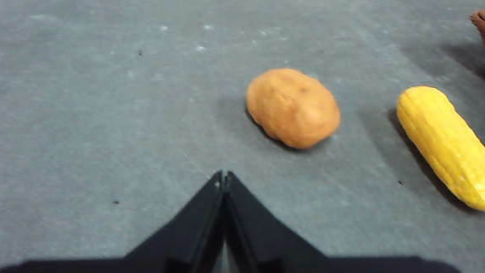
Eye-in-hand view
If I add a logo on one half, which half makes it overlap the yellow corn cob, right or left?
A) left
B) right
B)
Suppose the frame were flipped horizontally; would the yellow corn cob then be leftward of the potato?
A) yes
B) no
A)
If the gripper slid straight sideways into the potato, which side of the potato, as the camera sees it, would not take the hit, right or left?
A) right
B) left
A)
